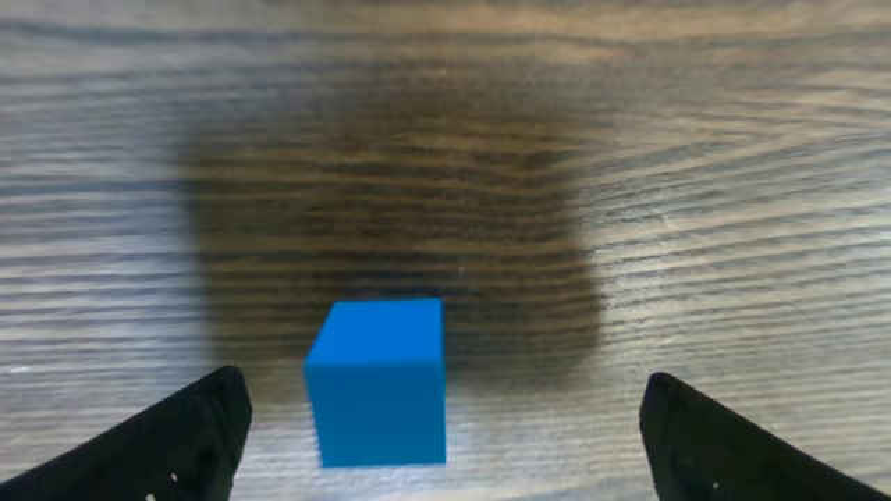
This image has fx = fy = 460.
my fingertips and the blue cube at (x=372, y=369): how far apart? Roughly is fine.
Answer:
About 0.02m from the blue cube at (x=372, y=369).
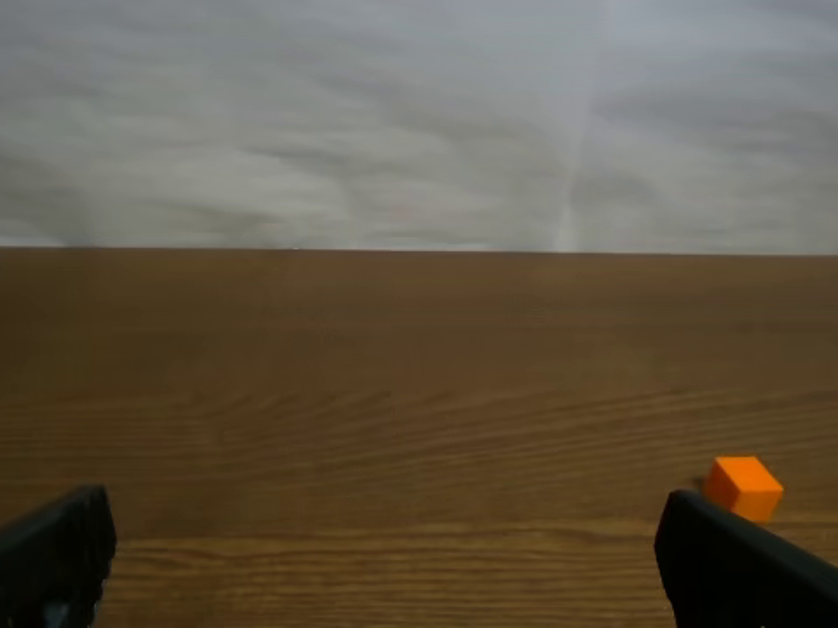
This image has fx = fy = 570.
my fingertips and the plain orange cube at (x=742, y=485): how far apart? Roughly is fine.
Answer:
About 0.31m from the plain orange cube at (x=742, y=485).
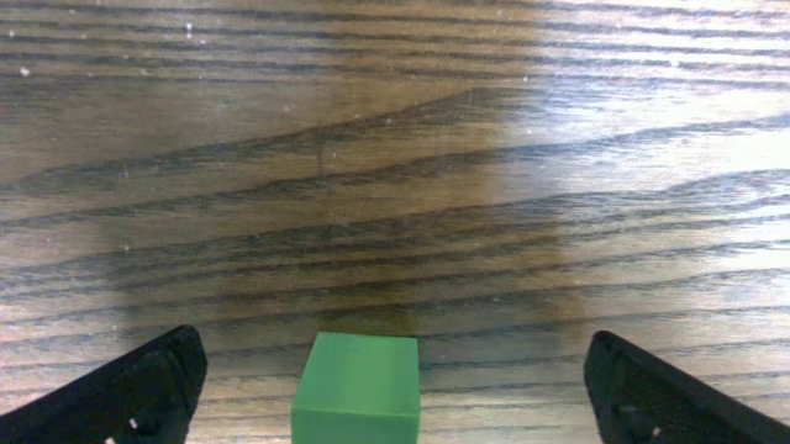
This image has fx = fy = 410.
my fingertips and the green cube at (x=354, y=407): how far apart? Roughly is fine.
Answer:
About 0.02m from the green cube at (x=354, y=407).
